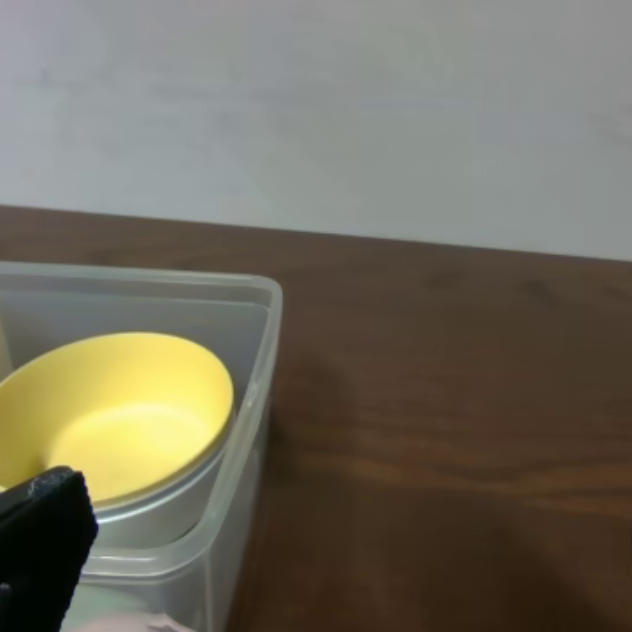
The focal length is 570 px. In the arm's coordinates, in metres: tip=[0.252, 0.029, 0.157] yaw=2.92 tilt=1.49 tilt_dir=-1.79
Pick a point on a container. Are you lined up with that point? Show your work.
Container: at (258, 380)
Spot straight below the gripper: below the picture
Error right in the picture ≈ -0.043 m
Error up in the picture ≈ 0.141 m
Picture right, in the arm's axes = (cos(yaw), sin(yaw)) = (cos(2.92), sin(2.92)) = (-0.976, 0.220)
Picture up, in the arm's axes = (-sin(yaw), cos(yaw)) = (-0.220, -0.976)
Move = error right × picture right + error up × picture up = -0.043 × (-0.976, 0.220) + 0.141 × (-0.220, -0.976) = (0.011, -0.147) m
Target = tip + move = (0.252, 0.029) + (0.011, -0.147) = (0.263, -0.118) m
Distance to move = √(0.011² + (-0.147)²) = 0.147 m
Lined up (within 0.02 m)? 0.147 ≥ 0.02, so no
